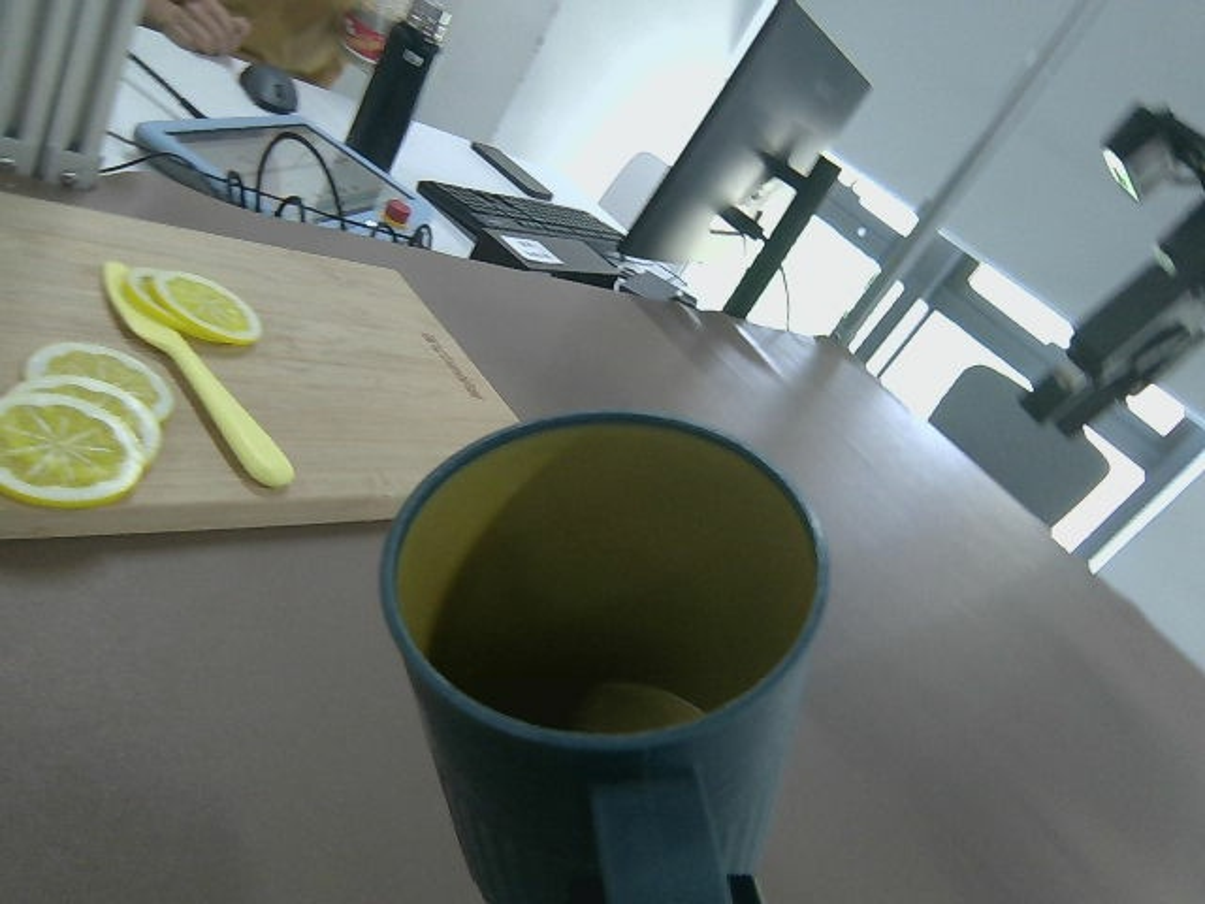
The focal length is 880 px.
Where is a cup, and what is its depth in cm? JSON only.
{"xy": [605, 582], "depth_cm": 20.1}
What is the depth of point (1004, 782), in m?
0.595
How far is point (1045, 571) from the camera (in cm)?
108.3
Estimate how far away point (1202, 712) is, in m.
0.987
